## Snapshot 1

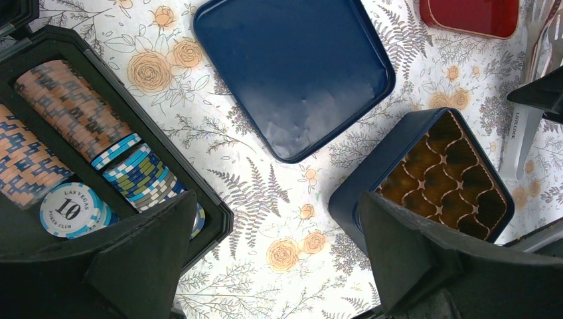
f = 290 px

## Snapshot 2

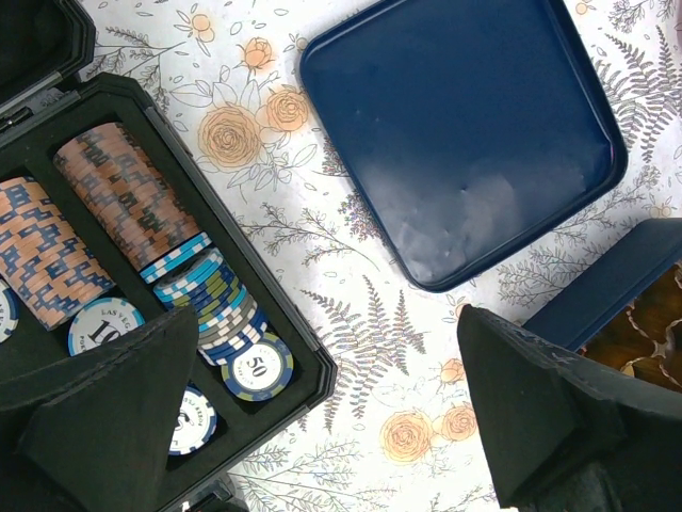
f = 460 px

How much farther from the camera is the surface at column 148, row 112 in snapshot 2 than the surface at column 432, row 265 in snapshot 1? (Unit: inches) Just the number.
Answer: 6.1
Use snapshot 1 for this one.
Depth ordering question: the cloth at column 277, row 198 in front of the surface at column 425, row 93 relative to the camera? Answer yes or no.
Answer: Yes.
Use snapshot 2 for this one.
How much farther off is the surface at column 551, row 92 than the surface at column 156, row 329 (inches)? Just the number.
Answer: 8.3
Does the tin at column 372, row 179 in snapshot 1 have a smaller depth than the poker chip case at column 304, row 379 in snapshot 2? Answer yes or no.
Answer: No.
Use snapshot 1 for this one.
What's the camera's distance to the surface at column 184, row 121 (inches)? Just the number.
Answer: 11.2
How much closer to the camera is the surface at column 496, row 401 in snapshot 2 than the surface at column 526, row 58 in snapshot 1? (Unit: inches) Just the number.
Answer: 12.9
